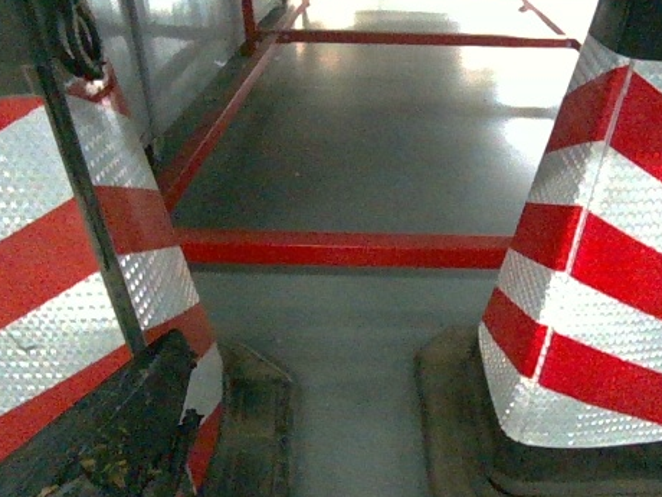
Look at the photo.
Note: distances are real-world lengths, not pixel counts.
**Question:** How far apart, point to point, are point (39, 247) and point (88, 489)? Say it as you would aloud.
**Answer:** Forty-one centimetres

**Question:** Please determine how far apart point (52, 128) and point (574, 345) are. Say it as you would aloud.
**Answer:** Forty-eight centimetres

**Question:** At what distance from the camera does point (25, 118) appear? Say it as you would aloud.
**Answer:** Forty centimetres

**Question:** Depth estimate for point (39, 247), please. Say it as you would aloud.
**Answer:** Forty-four centimetres

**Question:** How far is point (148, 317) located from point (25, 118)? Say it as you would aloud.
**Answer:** Eighteen centimetres

